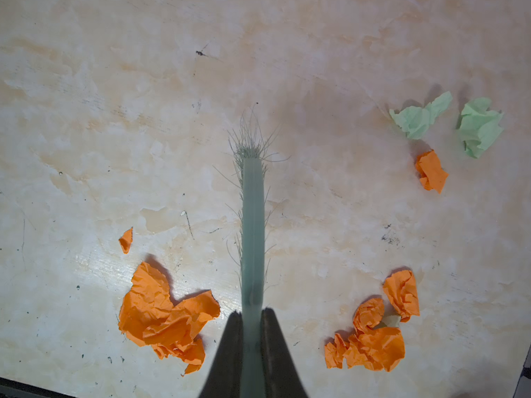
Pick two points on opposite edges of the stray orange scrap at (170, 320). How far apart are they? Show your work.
Physical size ≈ 9.6 cm
Opposite edges: (123, 299), (198, 333)
Size in pixels = √((198 - 123)² + (333 - 299)²) = 82 px
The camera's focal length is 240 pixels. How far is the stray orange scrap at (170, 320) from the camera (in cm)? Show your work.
Depth = focal length × physical size / size in pixels = 240 × 9.6 / 82 = 28.1 cm
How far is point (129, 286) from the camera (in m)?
0.28
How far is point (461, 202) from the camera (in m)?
0.32
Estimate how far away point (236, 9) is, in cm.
28.3
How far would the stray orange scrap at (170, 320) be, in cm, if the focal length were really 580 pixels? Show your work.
Depth = focal length × physical size / size in pixels = 580 × 9.6 / 82 = 67.9 cm
